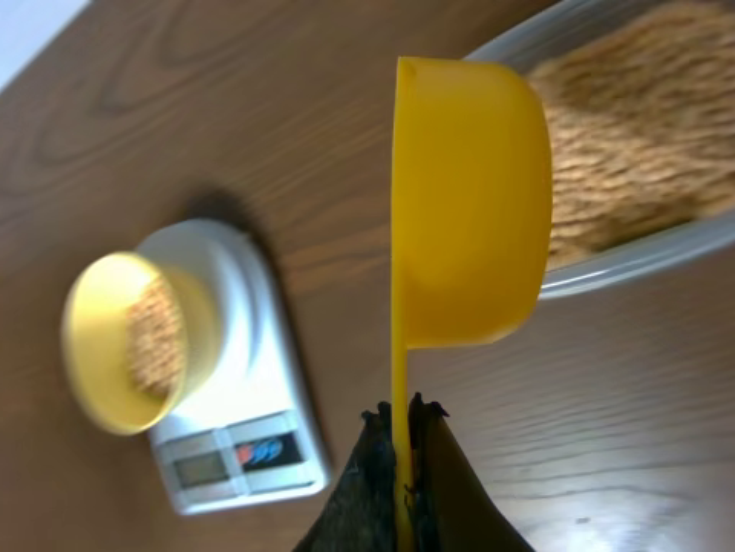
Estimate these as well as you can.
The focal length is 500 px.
Of the surface at 319,328 and the surface at 516,397, the one in front from the camera's view is the surface at 516,397.
The camera is separated from the surface at 427,209 by 87 mm.
Taking the surface at 584,59 as the reference, the surface at 63,370 is farther away by 293 mm.
